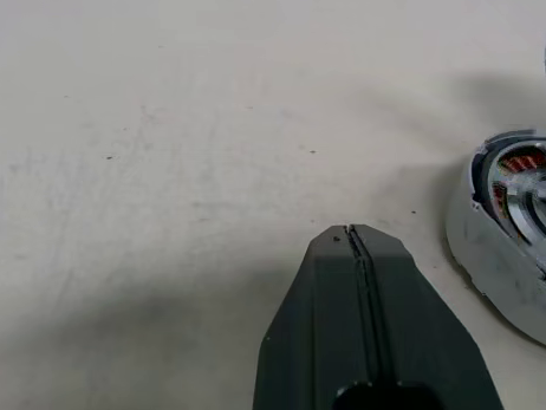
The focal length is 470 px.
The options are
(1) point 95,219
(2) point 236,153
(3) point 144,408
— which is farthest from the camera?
(2) point 236,153

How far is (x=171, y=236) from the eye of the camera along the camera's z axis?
0.530 ft

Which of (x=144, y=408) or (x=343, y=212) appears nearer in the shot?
(x=144, y=408)

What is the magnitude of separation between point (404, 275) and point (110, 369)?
3.56 inches

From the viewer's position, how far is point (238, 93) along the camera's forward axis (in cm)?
22.6

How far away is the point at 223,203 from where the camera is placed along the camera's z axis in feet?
0.574

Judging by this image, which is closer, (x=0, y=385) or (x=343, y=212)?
(x=0, y=385)

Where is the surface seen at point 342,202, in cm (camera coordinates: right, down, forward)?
(2.7, -0.1, 18.0)

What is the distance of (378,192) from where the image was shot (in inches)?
7.35

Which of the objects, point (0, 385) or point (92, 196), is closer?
point (0, 385)

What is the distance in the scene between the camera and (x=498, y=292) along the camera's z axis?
0.486ft

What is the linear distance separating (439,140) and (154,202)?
5.17 inches

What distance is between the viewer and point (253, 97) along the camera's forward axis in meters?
0.225

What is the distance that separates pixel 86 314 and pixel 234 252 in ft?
0.159

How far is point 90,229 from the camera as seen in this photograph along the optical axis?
0.161 metres

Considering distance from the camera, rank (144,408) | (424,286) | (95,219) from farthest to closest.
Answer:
(95,219), (144,408), (424,286)

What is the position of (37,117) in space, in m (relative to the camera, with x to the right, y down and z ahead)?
(-0.097, -0.036, 0.199)

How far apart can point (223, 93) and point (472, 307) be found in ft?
0.478

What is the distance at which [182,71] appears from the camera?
0.772 feet

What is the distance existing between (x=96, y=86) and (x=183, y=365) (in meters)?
0.144

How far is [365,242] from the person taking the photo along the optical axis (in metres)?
0.082

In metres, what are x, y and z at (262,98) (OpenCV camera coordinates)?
(-0.005, -0.051, 0.226)

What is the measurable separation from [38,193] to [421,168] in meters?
0.151
